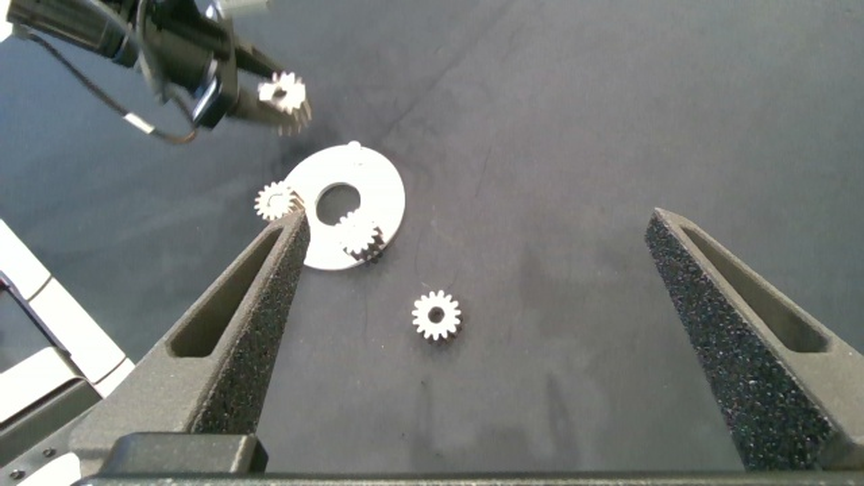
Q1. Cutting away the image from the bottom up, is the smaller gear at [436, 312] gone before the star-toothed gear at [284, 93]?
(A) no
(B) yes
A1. B

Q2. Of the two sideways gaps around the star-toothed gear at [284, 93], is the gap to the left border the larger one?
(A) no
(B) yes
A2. A

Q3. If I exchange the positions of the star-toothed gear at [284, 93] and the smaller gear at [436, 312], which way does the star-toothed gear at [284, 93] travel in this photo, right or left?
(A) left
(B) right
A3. B

